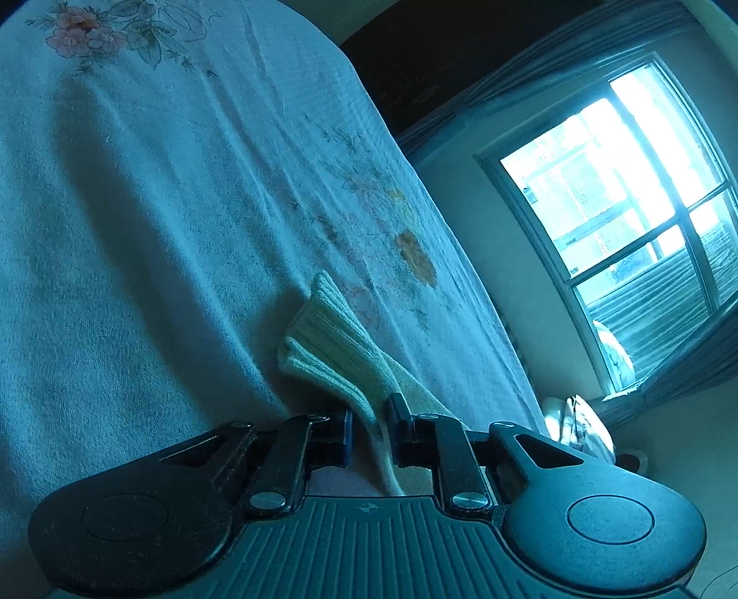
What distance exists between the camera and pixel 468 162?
64.83 inches

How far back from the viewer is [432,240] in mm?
371

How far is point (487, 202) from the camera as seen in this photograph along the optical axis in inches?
65.95

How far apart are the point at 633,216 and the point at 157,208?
7.014 feet

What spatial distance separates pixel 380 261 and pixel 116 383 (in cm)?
19.5

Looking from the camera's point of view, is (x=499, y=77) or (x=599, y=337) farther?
(x=599, y=337)

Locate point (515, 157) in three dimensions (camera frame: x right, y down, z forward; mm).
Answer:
(831, -924, 1676)

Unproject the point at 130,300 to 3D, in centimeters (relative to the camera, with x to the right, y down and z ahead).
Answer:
(-7.7, -0.7, 9.2)

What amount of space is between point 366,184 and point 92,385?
0.904 ft

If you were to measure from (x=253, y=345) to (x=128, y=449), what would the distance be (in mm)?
62

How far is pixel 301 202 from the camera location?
19.9cm

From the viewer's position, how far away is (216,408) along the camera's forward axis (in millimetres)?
102

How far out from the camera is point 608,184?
1.482 metres

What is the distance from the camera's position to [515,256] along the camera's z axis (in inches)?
66.73

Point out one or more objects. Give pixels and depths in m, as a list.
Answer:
- floral bedspread (162, 208): 0.112 m

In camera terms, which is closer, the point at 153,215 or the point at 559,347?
the point at 153,215

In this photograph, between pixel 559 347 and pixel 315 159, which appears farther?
pixel 559 347

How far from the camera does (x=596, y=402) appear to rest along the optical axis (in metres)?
1.653
